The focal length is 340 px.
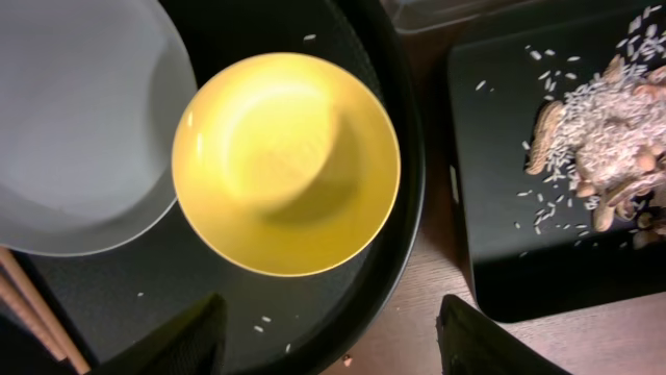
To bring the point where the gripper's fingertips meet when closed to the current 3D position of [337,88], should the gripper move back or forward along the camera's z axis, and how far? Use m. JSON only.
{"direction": "forward", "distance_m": 0.092}

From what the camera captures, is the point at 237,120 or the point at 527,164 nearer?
the point at 237,120

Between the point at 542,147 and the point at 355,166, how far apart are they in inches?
4.99

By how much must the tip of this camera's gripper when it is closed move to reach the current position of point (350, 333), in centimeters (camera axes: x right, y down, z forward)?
(1.5, 7.0, 14.4)

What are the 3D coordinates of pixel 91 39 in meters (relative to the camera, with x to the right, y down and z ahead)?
(-0.144, -0.089, 0.202)

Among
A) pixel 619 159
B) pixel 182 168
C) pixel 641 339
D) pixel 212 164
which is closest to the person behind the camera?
pixel 182 168

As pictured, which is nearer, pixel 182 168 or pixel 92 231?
pixel 182 168

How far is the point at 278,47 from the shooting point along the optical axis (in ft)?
0.682

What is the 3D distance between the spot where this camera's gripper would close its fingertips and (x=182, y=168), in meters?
0.125

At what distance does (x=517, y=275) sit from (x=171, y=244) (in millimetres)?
253

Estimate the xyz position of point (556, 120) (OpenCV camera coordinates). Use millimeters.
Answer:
(150, -44, 222)

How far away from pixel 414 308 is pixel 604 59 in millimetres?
213

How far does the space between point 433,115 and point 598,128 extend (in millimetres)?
110

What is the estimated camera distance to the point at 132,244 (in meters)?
0.236

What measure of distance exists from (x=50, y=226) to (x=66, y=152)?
52mm

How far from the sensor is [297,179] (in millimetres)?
225

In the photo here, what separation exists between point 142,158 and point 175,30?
0.279ft

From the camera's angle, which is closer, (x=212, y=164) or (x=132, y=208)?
(x=212, y=164)

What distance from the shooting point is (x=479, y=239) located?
0.801ft

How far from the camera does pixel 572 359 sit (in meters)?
0.276

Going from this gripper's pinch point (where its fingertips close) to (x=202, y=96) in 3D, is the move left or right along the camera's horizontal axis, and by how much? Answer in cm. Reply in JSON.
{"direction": "left", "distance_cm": 6.4}

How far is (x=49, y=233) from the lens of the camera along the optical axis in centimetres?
22.2

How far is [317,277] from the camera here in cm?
24.5

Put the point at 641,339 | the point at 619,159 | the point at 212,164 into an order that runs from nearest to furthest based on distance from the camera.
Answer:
the point at 212,164 < the point at 619,159 < the point at 641,339

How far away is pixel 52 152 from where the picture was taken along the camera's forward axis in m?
0.218

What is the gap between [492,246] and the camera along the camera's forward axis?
9.67 inches

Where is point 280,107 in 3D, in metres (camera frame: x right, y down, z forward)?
(-0.031, -0.049, 0.210)
